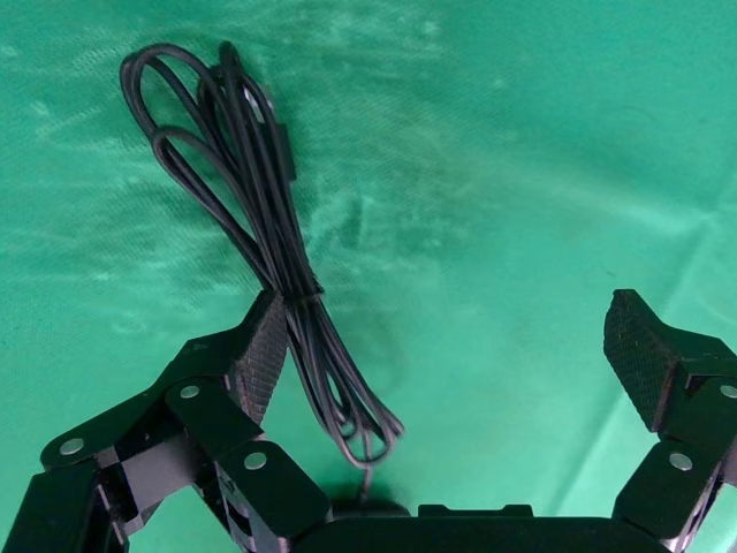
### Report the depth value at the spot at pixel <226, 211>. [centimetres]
17.2

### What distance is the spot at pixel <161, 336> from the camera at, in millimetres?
189

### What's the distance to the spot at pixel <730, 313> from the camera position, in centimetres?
24.2

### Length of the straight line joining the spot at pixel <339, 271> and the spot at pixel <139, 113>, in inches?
3.2

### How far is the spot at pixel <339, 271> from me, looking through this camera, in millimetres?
192

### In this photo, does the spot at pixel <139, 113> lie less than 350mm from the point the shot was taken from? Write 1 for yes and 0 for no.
1

